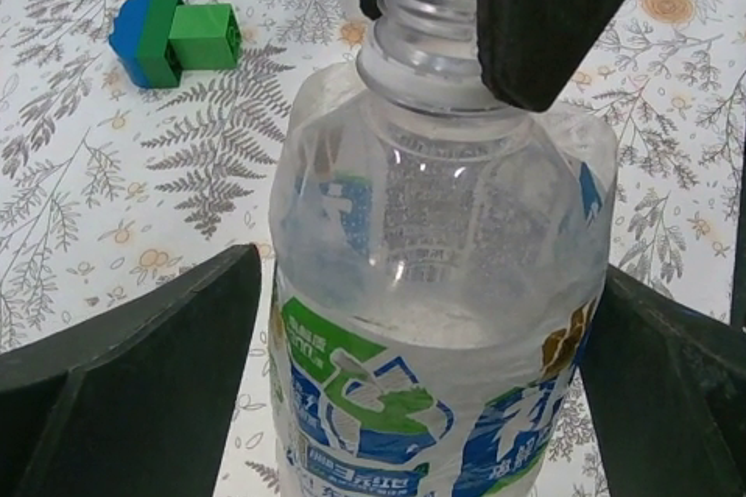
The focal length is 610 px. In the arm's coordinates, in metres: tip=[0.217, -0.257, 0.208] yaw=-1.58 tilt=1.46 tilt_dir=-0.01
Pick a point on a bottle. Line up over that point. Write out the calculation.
Bottle: pixel (441, 217)
Spot straight below the gripper: (412, 261)
Gap right in the picture ≈ 0.005 m
Gap up in the picture ≈ -0.020 m (measured in the arm's xy plane; from this camera angle, the point appears above the landing spot)
Picture right, in the arm's axes = (cos(yaw), sin(yaw)) = (cos(-1.58), sin(-1.58)) = (-0.009, -1.000)
Picture up, in the arm's axes = (-sin(yaw), cos(yaw)) = (1.000, -0.009)
Move = gap right × picture right + gap up × picture up = 0.005 × (-0.009, -1.000) + (-0.020) × (1.000, -0.009) = (-0.020, -0.005) m
Goal = tip + move = (0.217, -0.257) + (-0.020, -0.005) = (0.197, -0.262) m
Distance to move = √((-0.020)² + (-0.005)²) = 0.021 m
Lined up already (within 0.02 m)? 0.021 ≥ 0.02, so no
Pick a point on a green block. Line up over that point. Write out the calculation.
Green block: pixel (206, 38)
Spot straight below the gripper: (412, 261)
Gap right in the picture ≈ -0.143 m
Gap up in the picture ≈ 0.240 m
Picture right, in the arm's axes = (cos(yaw), sin(yaw)) = (cos(-1.58), sin(-1.58)) = (-0.009, -1.000)
Picture up, in the arm's axes = (-sin(yaw), cos(yaw)) = (1.000, -0.009)
Move = gap right × picture right + gap up × picture up = -0.143 × (-0.009, -1.000) + 0.240 × (1.000, -0.009) = (0.241, 0.141) m
Goal = tip + move = (0.217, -0.257) + (0.241, 0.141) = (0.458, -0.116) m
Distance to move = √(0.241² + 0.141²) = 0.279 m
Lined up already (within 0.02 m)? 0.279 ≥ 0.02, so no
